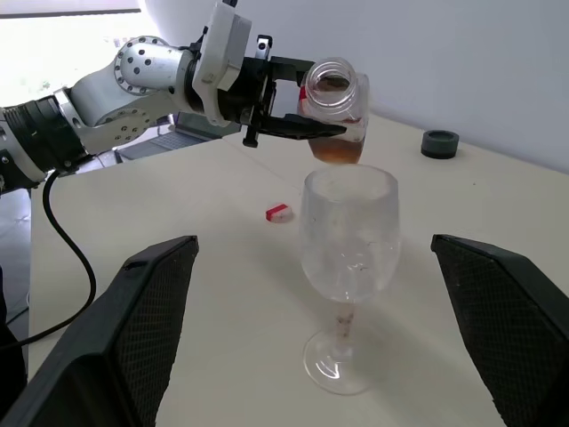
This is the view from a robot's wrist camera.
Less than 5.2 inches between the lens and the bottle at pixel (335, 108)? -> No.
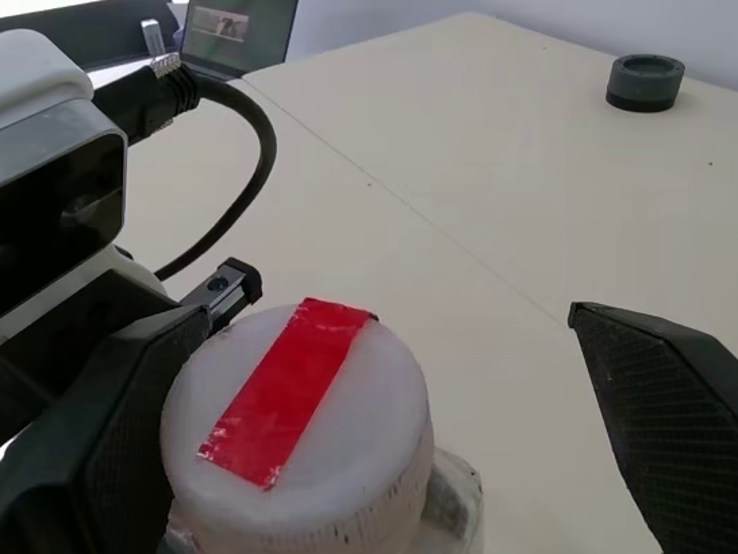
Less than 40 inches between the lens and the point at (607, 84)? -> Yes.
